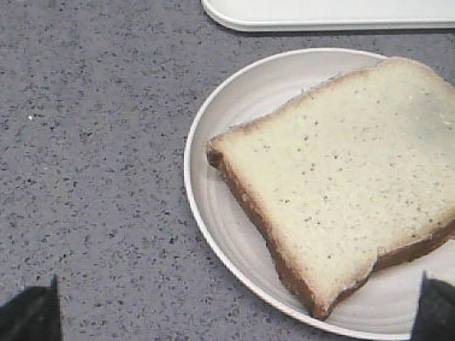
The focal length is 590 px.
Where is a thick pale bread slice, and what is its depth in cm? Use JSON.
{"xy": [371, 168], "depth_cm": 31.5}
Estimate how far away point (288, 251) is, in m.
0.29
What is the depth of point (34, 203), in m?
0.33
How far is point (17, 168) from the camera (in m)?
0.35
